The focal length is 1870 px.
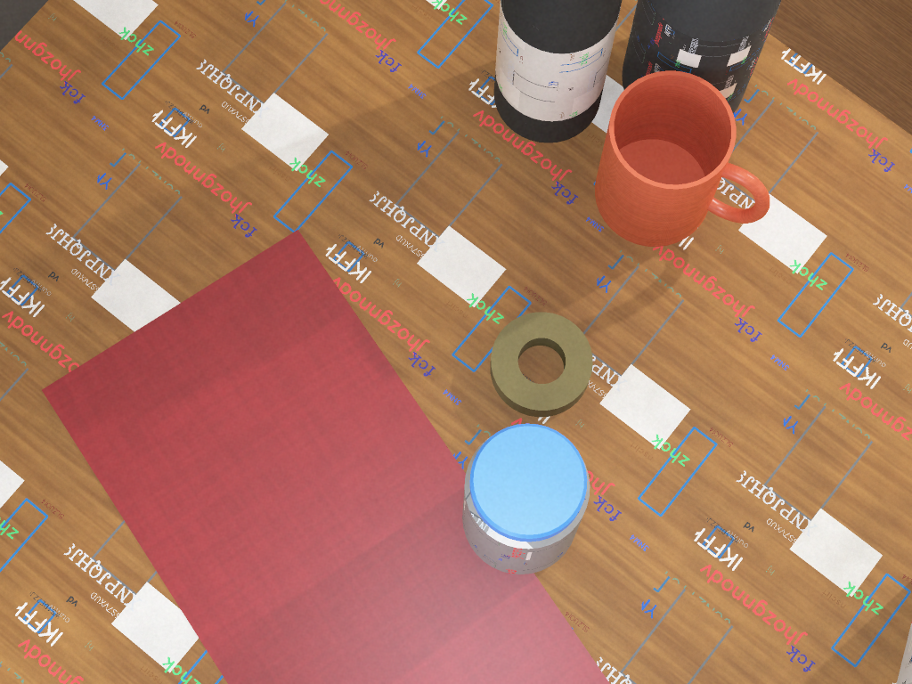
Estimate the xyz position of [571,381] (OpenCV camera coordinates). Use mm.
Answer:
(77, 26, 1249)

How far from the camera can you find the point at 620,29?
4.394ft

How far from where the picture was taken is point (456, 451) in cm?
125.5

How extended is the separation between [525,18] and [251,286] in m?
0.281

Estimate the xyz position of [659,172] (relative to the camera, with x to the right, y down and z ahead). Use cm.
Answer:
(14.2, -11.8, 130.6)

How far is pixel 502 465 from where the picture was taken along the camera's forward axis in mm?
1121

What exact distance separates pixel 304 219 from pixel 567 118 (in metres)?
0.195

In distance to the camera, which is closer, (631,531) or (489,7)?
(631,531)

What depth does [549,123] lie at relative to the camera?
1281mm

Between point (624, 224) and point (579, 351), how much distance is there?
0.306 feet

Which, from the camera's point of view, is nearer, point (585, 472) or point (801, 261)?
point (585, 472)

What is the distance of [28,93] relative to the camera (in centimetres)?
132.2

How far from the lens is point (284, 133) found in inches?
51.80

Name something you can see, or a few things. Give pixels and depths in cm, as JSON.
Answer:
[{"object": "jar", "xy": [524, 498], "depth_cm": 111.6}]

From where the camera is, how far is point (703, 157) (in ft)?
4.239

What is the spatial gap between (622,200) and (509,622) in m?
0.287

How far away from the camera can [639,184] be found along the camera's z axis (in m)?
1.195

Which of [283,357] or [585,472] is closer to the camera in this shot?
[585,472]
